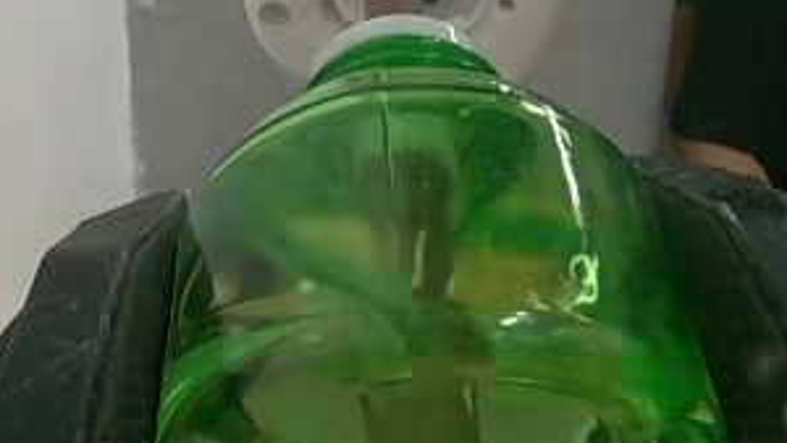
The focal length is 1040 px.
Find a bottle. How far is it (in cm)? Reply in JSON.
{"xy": [442, 410], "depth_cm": 7.6}
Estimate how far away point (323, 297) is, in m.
0.078
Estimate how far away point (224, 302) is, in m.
0.081
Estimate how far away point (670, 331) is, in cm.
8.0
